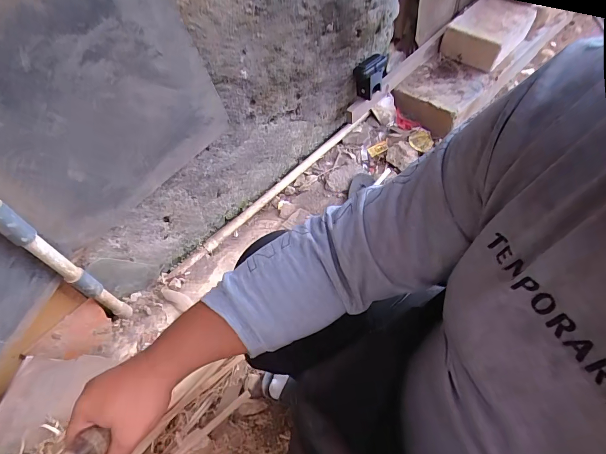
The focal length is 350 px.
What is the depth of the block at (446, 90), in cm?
124.3
